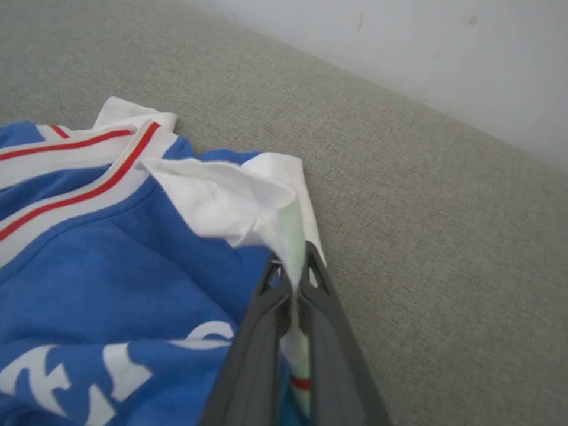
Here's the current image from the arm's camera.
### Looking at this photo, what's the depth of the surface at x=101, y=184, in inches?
5.9 in

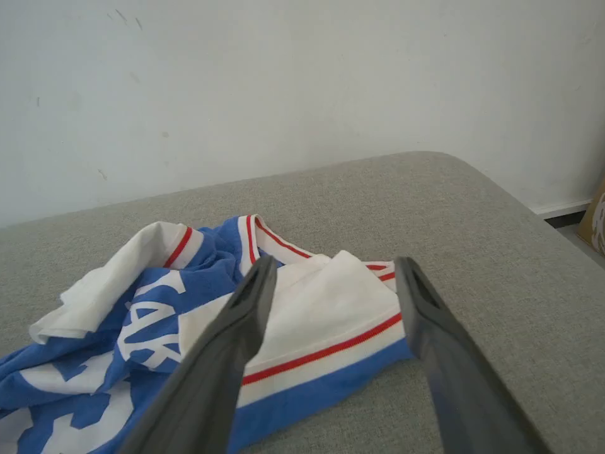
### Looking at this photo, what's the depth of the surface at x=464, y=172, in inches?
15.5 in

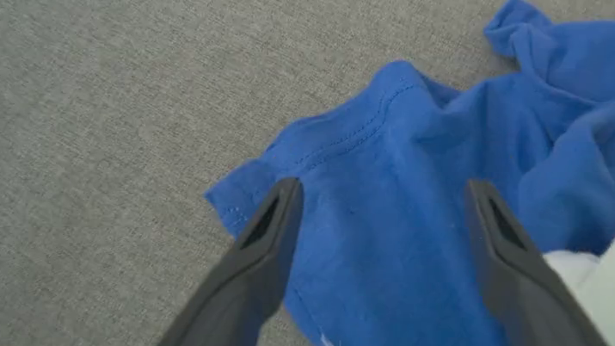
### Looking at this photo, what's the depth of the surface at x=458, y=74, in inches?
7.9 in

